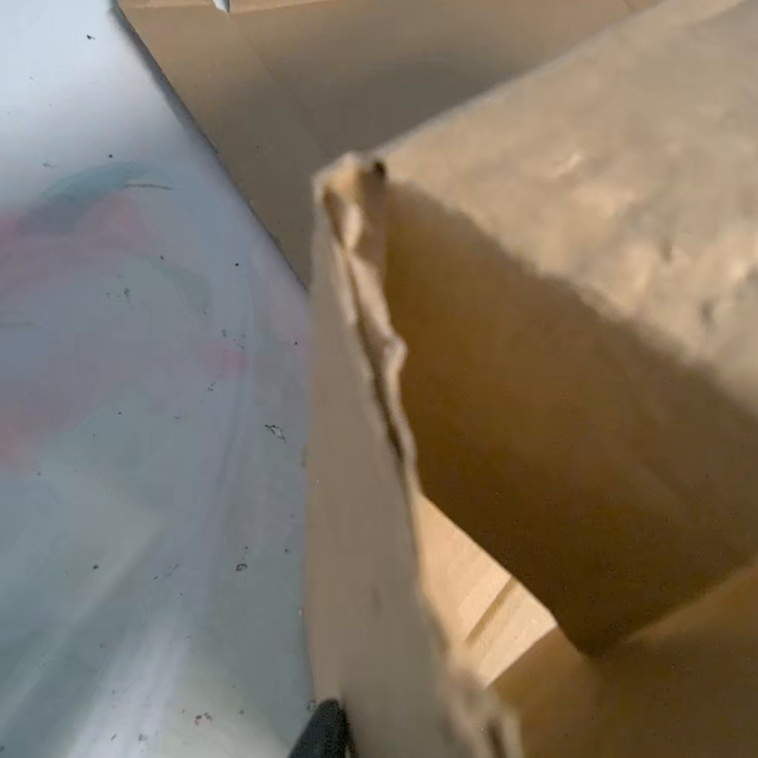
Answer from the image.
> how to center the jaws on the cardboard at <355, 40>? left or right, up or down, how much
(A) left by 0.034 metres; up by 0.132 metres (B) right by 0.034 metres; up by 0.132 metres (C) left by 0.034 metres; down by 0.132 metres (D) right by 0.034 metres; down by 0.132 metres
A
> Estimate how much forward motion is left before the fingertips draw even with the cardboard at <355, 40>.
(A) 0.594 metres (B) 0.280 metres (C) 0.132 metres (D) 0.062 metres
B
